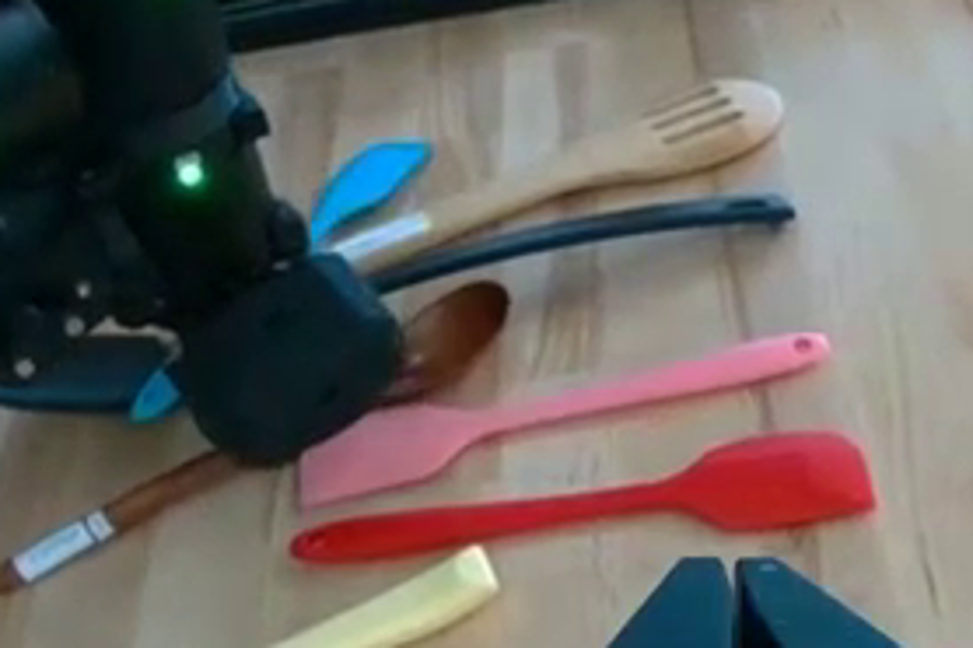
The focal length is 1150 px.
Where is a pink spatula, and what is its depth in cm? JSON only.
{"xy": [404, 443], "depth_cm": 43.6}
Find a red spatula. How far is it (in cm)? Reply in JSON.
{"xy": [775, 481], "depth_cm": 40.3}
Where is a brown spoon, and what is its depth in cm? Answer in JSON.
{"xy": [456, 324], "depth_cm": 46.6}
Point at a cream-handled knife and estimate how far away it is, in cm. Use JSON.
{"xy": [404, 618], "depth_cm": 38.1}
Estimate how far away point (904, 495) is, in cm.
39.8
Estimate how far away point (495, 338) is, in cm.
47.0
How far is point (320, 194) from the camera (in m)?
0.550
